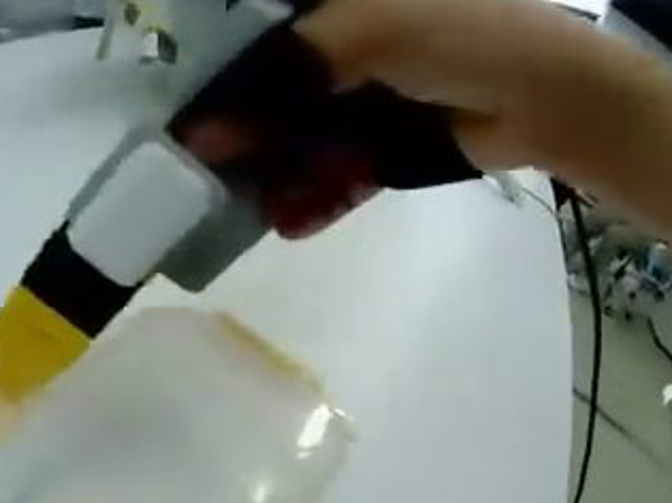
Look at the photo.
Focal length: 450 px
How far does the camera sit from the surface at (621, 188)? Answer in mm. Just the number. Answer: 108
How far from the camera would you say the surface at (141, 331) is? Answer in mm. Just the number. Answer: 256
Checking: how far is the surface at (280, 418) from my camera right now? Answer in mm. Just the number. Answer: 242
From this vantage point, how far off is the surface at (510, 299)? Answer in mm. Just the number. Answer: 474
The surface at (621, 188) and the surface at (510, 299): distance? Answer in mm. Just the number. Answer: 390
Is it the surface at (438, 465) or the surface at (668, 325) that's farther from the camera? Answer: surface at (668, 325)
